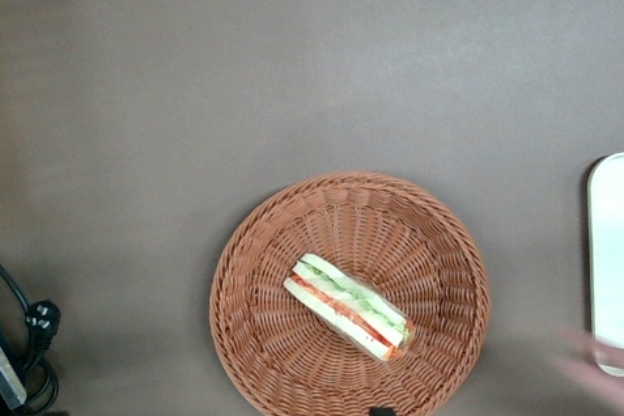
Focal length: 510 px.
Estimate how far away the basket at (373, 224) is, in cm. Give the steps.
Actual size ≈ 29.0 cm
Edge pixels: (215, 340), (483, 268)
Size in pixels = sqrt((483 - 215)^2 + (340 - 268)^2) = 278 px
Depth = focal length * actual size / size in pixels = 510 * 29.0 / 278 = 53.2 cm
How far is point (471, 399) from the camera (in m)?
0.614
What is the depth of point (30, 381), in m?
0.596
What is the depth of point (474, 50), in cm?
53.5
